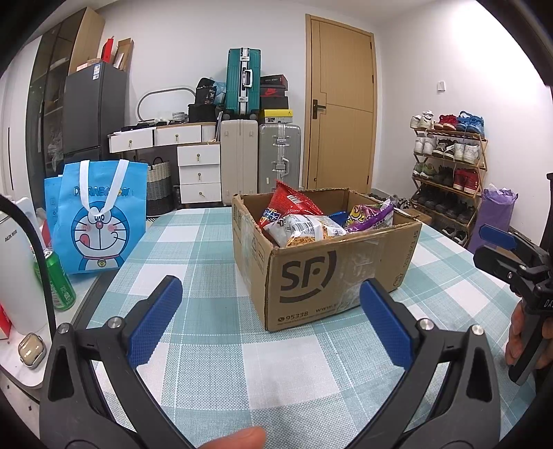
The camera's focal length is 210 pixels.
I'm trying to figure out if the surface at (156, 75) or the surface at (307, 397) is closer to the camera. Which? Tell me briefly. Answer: The surface at (307, 397) is closer.
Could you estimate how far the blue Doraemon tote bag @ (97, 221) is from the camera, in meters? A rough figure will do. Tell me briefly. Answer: Estimated at 0.4 meters.
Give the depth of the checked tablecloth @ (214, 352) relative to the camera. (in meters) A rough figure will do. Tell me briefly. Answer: Looks like 0.2 meters.
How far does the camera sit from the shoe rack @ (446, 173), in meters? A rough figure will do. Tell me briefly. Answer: Roughly 1.6 meters from the viewpoint.
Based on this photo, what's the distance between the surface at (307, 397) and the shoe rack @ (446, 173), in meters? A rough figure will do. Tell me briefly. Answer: They're about 2.4 meters apart.
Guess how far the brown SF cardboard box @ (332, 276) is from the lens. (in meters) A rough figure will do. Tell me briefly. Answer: 0.2 meters or so.
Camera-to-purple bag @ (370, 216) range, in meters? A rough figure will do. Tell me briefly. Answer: Depth: 0.3 meters.
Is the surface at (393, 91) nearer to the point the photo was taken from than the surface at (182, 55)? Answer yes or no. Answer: no
